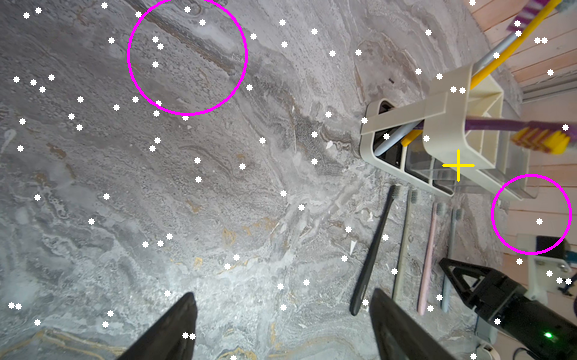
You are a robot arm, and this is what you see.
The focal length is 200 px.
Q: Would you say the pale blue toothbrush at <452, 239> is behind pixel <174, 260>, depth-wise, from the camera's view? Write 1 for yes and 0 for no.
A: 1
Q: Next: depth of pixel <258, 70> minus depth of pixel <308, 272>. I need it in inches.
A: -1.3
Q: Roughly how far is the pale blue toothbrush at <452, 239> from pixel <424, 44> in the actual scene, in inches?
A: 13.1
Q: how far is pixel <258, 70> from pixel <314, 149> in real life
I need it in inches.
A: 4.0
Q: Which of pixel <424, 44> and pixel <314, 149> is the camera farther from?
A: pixel <424, 44>
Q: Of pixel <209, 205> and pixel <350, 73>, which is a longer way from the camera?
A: pixel <350, 73>
